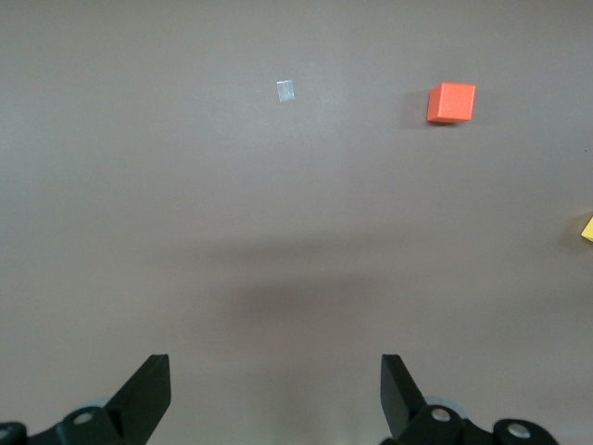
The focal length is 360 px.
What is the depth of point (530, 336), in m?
0.631
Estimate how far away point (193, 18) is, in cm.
53.0
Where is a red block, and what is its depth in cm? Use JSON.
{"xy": [451, 99], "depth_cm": 50.6}
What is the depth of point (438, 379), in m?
0.646
